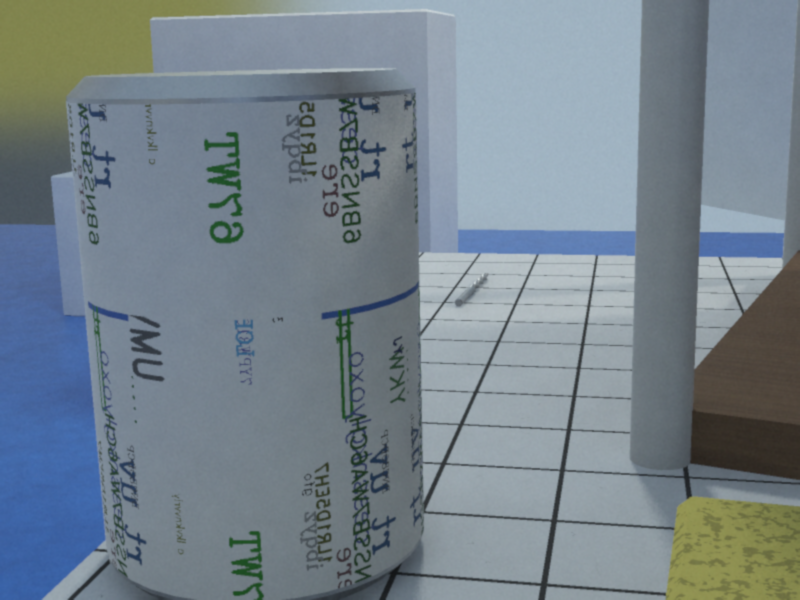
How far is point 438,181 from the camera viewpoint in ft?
6.864

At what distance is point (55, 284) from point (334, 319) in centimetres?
383.7

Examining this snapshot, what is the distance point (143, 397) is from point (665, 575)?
4.69 inches

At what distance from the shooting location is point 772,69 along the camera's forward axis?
4859 mm

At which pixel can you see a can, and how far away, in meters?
(253, 326), 0.206 meters

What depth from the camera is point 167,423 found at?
0.699 ft

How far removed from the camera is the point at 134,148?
20.2 centimetres

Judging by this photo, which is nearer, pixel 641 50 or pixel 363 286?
pixel 363 286

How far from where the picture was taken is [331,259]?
0.685 ft

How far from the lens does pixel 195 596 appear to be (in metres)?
0.220

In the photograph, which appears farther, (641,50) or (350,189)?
(641,50)

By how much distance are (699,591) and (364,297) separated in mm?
89

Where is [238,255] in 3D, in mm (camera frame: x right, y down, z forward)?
(-30, -8, 203)

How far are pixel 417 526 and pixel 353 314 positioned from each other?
2.29 inches

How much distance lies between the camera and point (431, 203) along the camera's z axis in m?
2.023

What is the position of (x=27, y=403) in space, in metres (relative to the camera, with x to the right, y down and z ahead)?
(-0.870, 0.242, 2.510)

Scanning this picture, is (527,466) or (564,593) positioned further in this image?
(527,466)

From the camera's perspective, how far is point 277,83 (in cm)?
20.0
